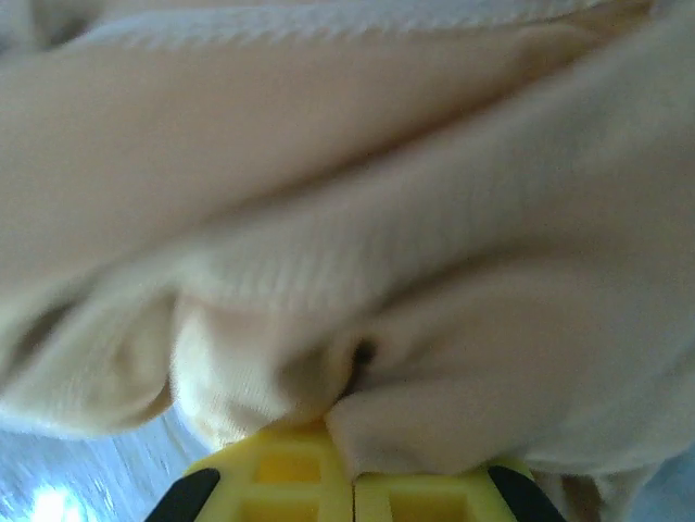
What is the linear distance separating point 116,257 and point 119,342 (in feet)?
0.07

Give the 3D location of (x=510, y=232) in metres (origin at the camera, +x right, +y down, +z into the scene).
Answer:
(0.030, -0.005, 0.078)

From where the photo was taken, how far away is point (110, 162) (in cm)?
8.9

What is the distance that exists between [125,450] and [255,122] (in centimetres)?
14.7

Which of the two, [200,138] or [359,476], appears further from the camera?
[200,138]

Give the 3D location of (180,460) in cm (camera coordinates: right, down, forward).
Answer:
(-6.0, 7.1, 15.1)

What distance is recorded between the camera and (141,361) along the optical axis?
98mm

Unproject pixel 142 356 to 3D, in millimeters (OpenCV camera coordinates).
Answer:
(-47, 22, 97)

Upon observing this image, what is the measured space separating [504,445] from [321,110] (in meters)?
0.07

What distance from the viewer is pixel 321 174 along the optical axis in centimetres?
8.1

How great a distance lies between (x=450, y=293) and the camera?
0.250 ft

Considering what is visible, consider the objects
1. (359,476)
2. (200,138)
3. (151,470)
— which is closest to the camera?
(359,476)

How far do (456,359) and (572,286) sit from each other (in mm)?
25

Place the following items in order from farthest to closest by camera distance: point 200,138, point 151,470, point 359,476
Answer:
point 151,470 > point 200,138 > point 359,476

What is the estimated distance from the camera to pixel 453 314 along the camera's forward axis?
0.07m

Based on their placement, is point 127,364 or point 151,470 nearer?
point 127,364

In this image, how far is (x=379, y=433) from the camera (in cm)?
6.8

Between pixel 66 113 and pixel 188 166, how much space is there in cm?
3.3

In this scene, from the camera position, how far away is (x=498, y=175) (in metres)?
0.08

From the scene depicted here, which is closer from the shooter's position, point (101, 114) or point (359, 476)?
point (359, 476)

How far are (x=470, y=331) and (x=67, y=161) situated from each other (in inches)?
3.57

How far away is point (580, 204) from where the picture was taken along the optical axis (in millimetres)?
79

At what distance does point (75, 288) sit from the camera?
9.2 centimetres
